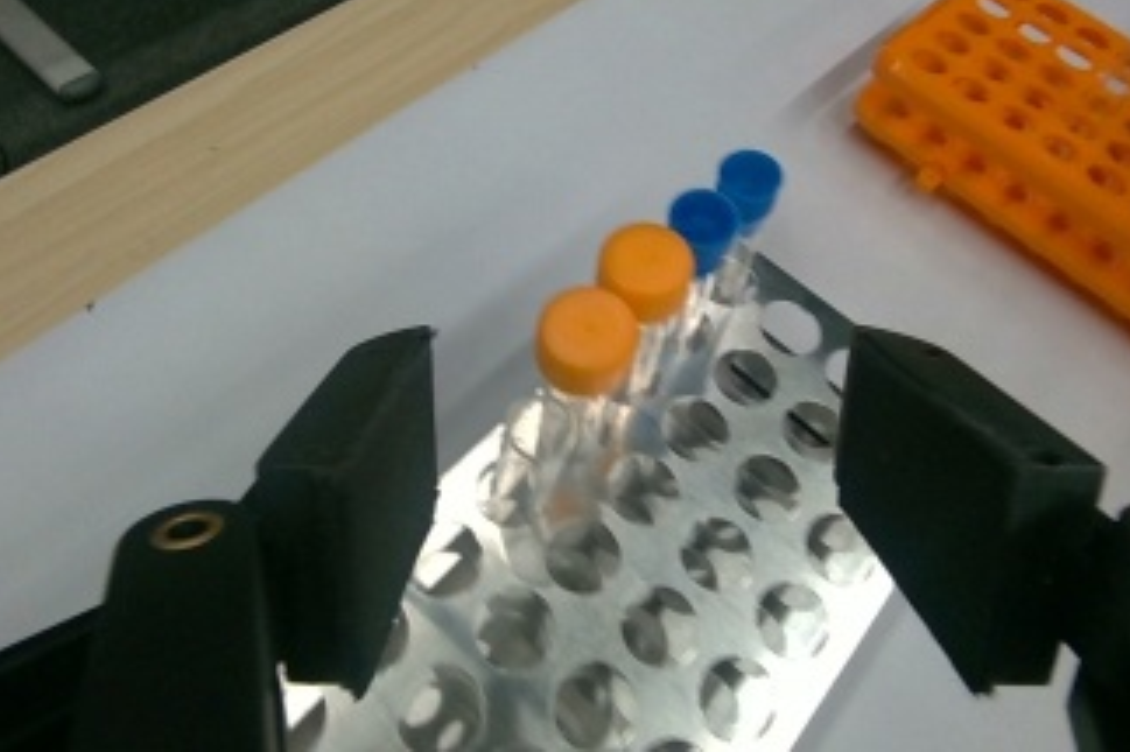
- required jaw opening for the orange cap at pixel [589, 323] (mm): 20
